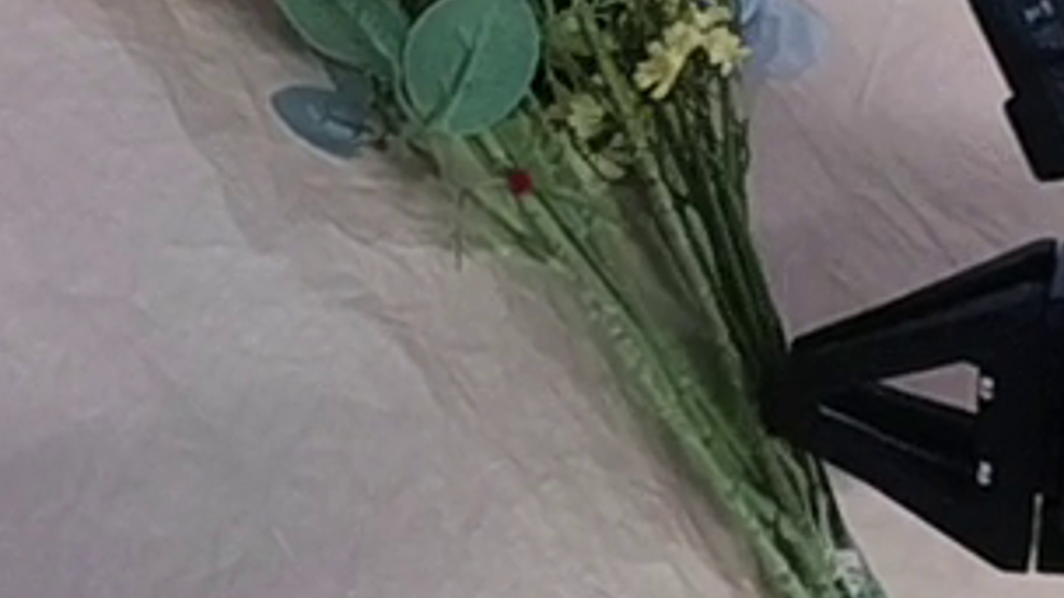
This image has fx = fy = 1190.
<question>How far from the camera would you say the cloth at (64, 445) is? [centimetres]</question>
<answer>22.5 centimetres</answer>
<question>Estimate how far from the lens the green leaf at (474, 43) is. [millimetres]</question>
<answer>276 millimetres</answer>
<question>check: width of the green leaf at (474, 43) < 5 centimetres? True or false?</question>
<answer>True</answer>
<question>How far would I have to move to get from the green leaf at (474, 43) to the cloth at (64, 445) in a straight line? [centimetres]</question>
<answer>13.0 centimetres</answer>
